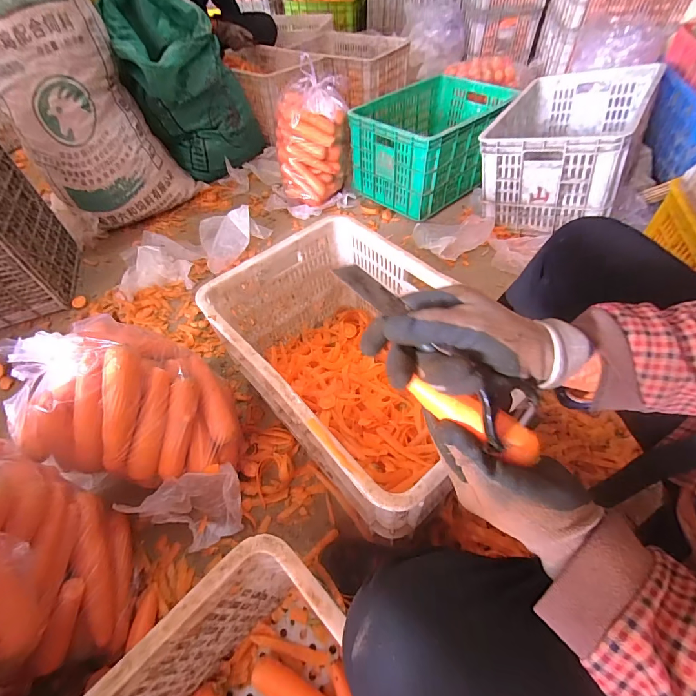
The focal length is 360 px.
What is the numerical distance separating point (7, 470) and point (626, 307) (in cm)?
71.4

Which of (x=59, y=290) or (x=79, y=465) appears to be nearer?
(x=79, y=465)

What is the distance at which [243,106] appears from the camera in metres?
1.35

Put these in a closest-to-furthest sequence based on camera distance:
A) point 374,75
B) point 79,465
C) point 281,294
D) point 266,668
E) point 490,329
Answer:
point 490,329
point 266,668
point 79,465
point 281,294
point 374,75

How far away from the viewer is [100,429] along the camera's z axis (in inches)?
22.84

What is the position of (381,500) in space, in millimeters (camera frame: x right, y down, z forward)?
(39, 174, 414)

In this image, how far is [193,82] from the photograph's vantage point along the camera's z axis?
46.53 inches

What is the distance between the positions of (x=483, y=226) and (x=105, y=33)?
1.25 metres

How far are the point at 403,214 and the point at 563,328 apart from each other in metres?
1.00

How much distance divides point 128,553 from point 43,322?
745 mm

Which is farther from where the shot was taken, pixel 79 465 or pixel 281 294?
pixel 281 294

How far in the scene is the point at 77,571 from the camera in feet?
1.67

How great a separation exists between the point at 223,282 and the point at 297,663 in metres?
0.62

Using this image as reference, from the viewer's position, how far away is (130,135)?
1.15 metres

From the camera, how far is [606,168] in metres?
0.85

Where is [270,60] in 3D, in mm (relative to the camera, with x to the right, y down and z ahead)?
(-381, -1420, 1786)

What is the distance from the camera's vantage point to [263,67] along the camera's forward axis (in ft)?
5.89

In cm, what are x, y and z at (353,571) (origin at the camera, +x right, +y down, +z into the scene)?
(0.9, 35.0, 56.6)

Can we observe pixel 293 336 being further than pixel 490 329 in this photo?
Yes

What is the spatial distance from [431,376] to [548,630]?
0.17m

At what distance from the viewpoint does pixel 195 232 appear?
1237 millimetres

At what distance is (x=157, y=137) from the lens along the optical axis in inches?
51.31

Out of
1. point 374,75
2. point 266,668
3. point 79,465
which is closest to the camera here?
point 266,668
